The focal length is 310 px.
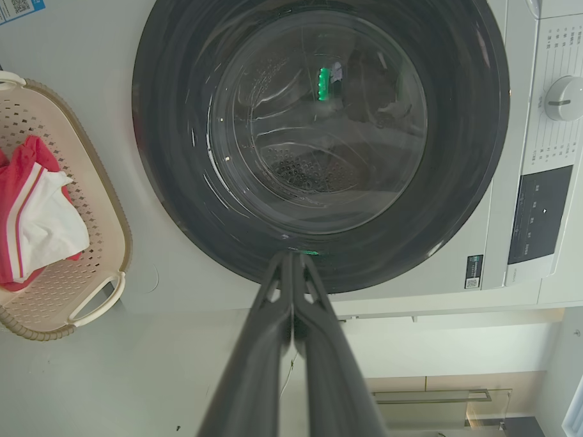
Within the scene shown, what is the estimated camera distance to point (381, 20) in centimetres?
33.7

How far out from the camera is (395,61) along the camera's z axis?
0.363m

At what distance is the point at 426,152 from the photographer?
38.4cm

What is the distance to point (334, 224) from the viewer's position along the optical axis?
450mm

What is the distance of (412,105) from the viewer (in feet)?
1.253

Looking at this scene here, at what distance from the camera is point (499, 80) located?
31.2 cm

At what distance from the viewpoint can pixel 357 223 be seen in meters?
0.443

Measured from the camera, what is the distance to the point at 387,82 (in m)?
0.382

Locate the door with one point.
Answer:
(322, 133)
